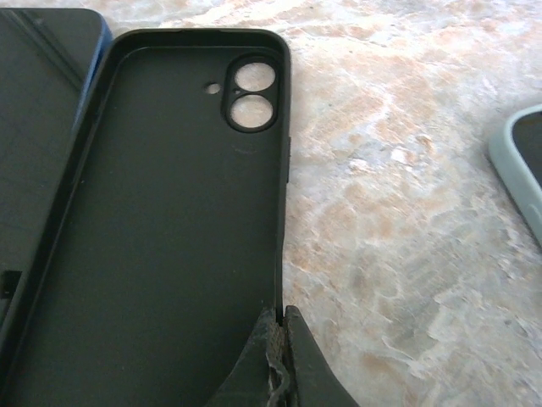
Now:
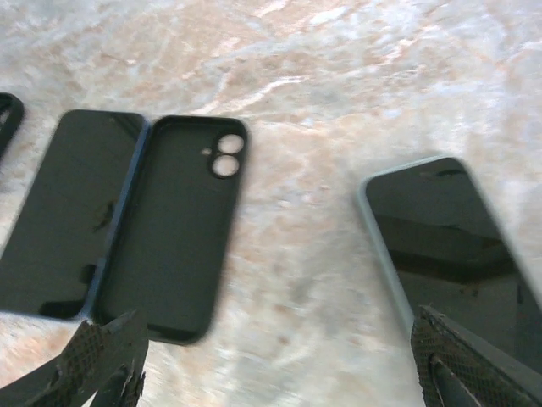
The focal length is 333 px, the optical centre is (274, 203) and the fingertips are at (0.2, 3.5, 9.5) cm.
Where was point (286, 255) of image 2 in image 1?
[374, 256]
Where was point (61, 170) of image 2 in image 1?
out of view
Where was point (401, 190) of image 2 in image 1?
out of view
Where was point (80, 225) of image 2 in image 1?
out of view
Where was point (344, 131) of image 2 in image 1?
[442, 52]
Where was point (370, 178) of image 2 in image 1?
[517, 117]
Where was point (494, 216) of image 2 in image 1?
out of view
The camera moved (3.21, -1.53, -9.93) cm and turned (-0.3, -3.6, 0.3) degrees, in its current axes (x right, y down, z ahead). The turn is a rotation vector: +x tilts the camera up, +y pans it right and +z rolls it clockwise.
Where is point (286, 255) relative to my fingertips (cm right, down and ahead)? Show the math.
In image 1: (374, 256)
Lens distortion: small
Without the rotation = (374, 256) rotated by (0.3, 3.6, -0.3) degrees = (397, 255)
Parallax in x = 397 - 286 = 111 px
Pixels from centre = 397 - 274 = 123 px
Depth = (focal length * move right - pixels from centre * move ahead) / parallax = (333 * 3.21 - 123 * (-9.93)) / 111 = (1068.93 - (-1221.39)) / 111 = 2290.32 / 111 = 20.6 cm
Right of the camera = (x - centre x) * depth / focal length = (286 - 274) * 20.6 / 333 = 0.7 cm
Down from the camera = (y - centre y) * depth / focal length = (255 - 203) * 20.6 / 333 = 3.2 cm
From the fingertips = (right, down, depth) - fingertips = (0.7, 3.2, 20.6) - (0.2, 3.5, 9.5) = (0.5, -0.3, 11.1) cm
Between the fingers? no
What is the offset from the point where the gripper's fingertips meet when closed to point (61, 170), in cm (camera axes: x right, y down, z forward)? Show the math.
In image 1: out of view, so can't triangulate
Depth by eye ~ 23.1 cm
Right of the camera ~ -15.0 cm
Down from the camera ~ -2.3 cm
From the fingertips = (right, down, depth) - fingertips = (-15.0, -2.3, 23.1) - (0.2, 3.5, 9.5) = (-15.2, -5.8, 13.6) cm
Between the fingers? no
